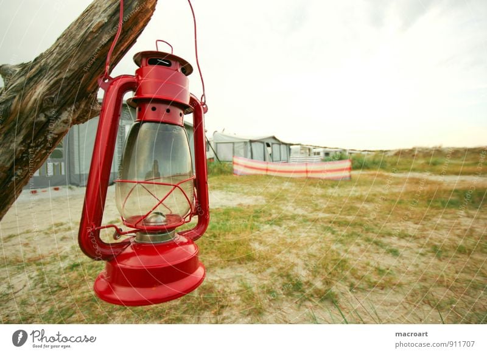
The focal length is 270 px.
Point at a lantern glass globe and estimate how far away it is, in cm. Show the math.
Pixel: (154, 175)
Opposite edges: (150, 225), (161, 123)
Span in the image = √((161 − 150)² + (225 − 123)²) = 103 px
True span ≈ 10.6 cm
Depth = focal length × true span ÷ span in the image = 270 × 10.6 ÷ 103 = 27.8 cm
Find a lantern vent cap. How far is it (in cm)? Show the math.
Pixel: (162, 58)
Opposite edges: (135, 54), (192, 67)
Span in the image = √((192 − 135)² + (67 − 54)²) = 58 px
True span ≈ 5.5 cm
Depth = focal length × true span ÷ span in the image = 270 × 5.5 ÷ 58 = 25.6 cm
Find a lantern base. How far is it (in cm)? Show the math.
Pixel: (151, 274)
Opposite edges: (94, 288), (199, 261)
Span in the image = √((199 − 94)² + (288 − 261)²) = 108 px
True span ≈ 9.8 cm
Depth = focal length × true span ÷ span in the image = 270 × 9.8 ÷ 108 = 24.5 cm
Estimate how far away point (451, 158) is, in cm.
37.3
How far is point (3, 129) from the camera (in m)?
0.305
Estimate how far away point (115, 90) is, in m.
0.233
